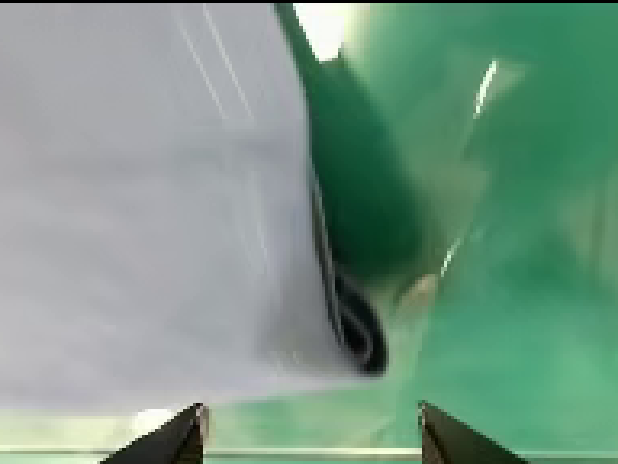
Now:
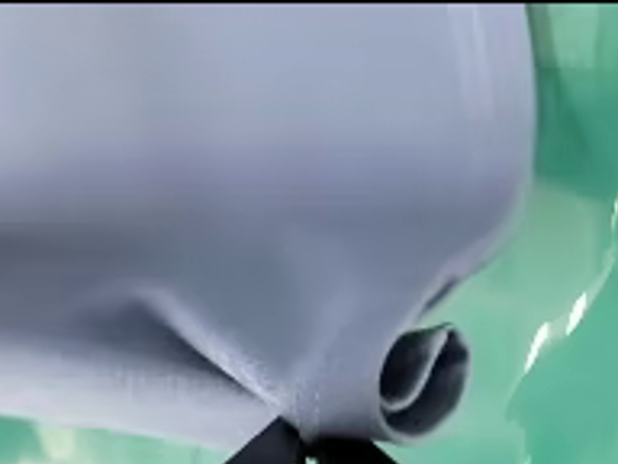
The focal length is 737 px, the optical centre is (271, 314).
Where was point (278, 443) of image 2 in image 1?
on the gripper
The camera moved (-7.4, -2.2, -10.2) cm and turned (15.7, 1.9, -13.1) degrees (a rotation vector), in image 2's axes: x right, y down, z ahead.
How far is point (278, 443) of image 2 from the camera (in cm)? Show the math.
In image 1: it moves with the camera, so can't triangulate
Depth by eye ≈ 14.0 cm
